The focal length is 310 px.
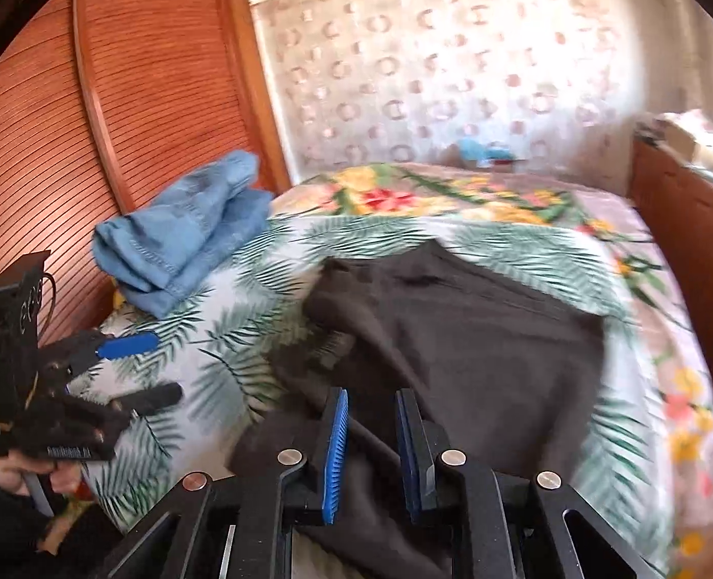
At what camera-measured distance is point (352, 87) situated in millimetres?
1815

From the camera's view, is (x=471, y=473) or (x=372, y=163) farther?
(x=372, y=163)

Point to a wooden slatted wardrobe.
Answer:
(67, 139)

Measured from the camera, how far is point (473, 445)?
0.581 ft

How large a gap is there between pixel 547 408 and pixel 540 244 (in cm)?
25.6

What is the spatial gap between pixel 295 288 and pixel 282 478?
0.997ft

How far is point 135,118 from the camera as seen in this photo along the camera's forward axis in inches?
28.17

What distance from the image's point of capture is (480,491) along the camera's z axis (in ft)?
0.192

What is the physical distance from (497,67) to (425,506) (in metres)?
2.080

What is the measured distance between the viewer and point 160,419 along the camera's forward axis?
0.750 feet

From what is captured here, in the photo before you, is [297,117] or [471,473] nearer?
[471,473]

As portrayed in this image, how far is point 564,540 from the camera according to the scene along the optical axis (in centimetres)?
3.9

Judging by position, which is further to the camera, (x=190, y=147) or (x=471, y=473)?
(x=190, y=147)

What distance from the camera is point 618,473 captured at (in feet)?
0.448

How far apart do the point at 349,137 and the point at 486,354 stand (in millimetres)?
2148

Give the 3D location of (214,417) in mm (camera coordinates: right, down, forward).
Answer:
(-121, 104, 233)

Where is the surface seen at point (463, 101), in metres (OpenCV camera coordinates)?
(0.628, -1.171, 1.627)

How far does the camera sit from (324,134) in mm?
2113

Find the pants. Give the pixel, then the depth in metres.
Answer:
(475,348), 0.242 metres
